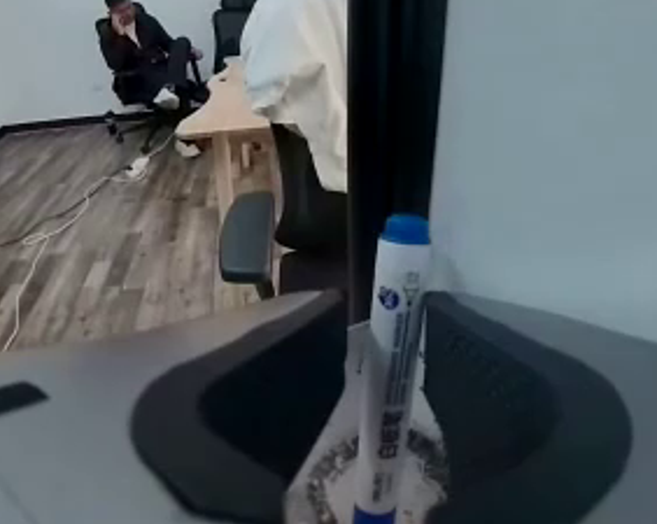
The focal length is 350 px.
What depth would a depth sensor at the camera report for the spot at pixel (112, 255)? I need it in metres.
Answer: 1.67
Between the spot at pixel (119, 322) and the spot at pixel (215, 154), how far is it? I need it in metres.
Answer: 0.79
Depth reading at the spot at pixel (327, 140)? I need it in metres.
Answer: 0.74
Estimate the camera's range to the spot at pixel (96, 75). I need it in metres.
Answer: 2.57
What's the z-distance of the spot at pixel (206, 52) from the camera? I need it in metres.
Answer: 2.58
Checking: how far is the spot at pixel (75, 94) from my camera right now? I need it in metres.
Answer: 2.64
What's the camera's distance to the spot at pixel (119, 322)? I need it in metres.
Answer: 1.38
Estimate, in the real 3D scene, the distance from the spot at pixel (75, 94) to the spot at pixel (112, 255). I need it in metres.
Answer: 2.06
